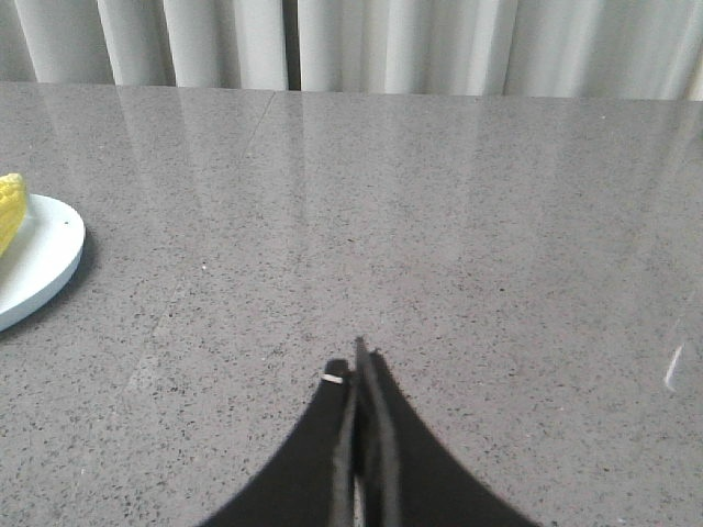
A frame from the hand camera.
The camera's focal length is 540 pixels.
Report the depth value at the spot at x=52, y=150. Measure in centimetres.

57.0 centimetres.

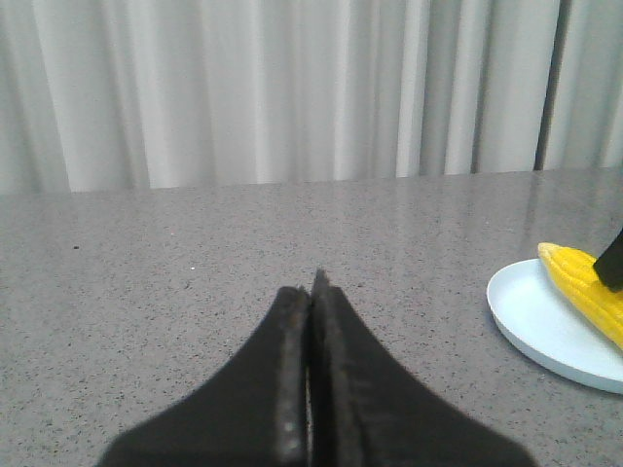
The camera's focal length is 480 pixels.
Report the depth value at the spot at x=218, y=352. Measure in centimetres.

40.6 centimetres.

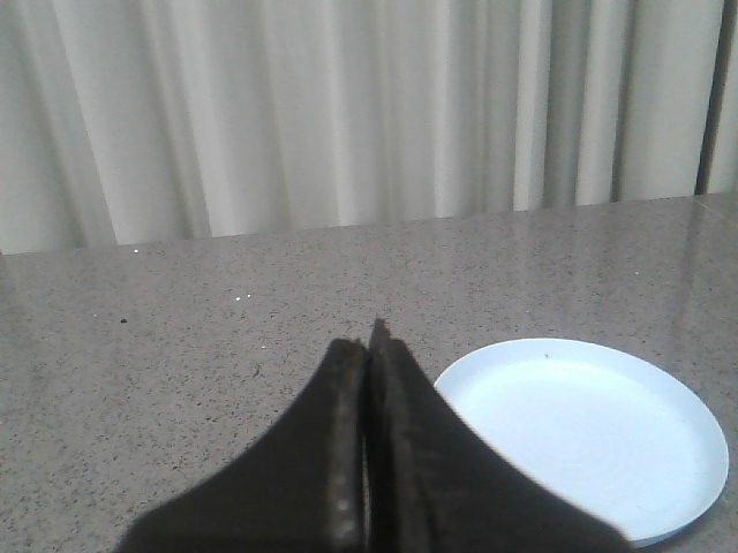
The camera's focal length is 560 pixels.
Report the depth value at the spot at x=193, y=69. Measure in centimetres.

68.2 centimetres.

